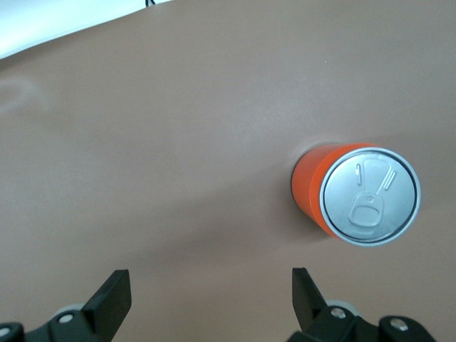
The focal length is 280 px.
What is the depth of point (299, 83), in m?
0.639
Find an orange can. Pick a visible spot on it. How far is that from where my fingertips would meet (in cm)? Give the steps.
Where the fingertips would meet: at (211, 272), depth ≈ 16.4 cm
Orange can: at (358, 189), depth ≈ 45.9 cm
Ahead = object depth - fingertip depth = 45.9 - 16.4 = 29.5 cm
Right of the fingertips ≈ 22.6 cm
Down from the fingertips ≈ -3.1 cm
Distance = √(ahead² + right² + down²) = √(29.5² + 22.6² + (-3.1)²) = 37.3 cm
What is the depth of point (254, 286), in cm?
68.6
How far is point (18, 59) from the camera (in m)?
0.664
